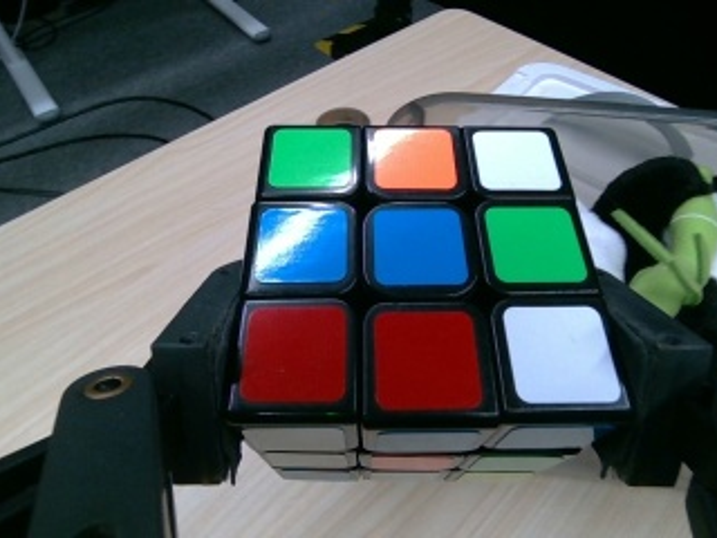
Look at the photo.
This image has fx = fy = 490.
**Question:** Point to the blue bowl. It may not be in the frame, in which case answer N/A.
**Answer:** N/A

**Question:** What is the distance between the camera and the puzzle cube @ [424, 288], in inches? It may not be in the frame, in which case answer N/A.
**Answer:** 3 inches

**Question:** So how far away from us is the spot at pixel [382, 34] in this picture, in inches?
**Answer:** 67 inches

